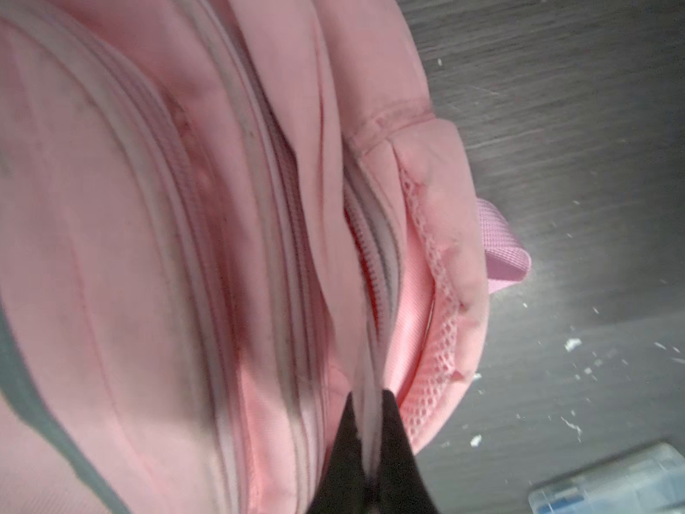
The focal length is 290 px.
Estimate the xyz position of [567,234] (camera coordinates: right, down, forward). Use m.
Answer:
(0.137, -0.013, 0.164)

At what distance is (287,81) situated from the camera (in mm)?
80

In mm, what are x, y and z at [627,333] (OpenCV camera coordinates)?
(197, 49, 185)

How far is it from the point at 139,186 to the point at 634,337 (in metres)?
0.28

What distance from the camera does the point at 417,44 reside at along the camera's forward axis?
13.7 centimetres

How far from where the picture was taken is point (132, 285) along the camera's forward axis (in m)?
0.08

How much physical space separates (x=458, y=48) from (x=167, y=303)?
161mm

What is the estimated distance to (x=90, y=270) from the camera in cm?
7.9

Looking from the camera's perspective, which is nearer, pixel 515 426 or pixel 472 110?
pixel 472 110

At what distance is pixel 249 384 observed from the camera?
96 millimetres

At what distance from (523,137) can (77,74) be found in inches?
7.09

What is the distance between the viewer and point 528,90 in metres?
0.14

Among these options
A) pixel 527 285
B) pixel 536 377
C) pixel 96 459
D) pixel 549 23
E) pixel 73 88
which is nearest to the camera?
pixel 73 88

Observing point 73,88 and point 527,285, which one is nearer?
point 73,88

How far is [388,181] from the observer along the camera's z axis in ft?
0.29

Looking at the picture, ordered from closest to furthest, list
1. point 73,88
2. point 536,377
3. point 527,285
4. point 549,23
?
1. point 73,88
2. point 549,23
3. point 527,285
4. point 536,377

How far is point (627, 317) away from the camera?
181 mm

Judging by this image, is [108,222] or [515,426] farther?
[515,426]

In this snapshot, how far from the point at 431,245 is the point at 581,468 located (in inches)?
10.80

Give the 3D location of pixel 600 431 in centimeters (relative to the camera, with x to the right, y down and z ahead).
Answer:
(20.4, 12.9, 21.5)

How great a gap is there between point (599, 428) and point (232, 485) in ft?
0.88

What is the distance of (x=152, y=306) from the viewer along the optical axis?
7.9cm

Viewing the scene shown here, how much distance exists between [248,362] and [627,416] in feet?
0.94
